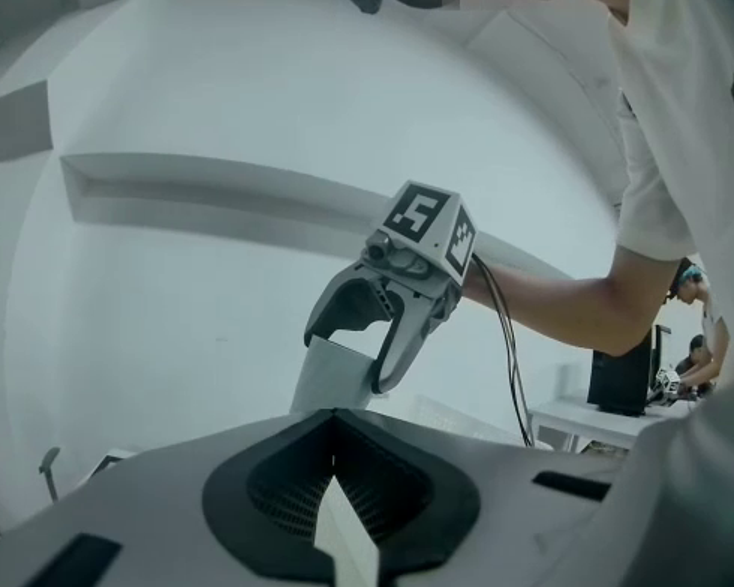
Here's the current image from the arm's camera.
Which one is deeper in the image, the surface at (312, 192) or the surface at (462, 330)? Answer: the surface at (462, 330)
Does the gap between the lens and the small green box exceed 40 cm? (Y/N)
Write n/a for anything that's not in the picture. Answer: n/a
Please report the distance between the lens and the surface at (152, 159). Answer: around 37.8 cm
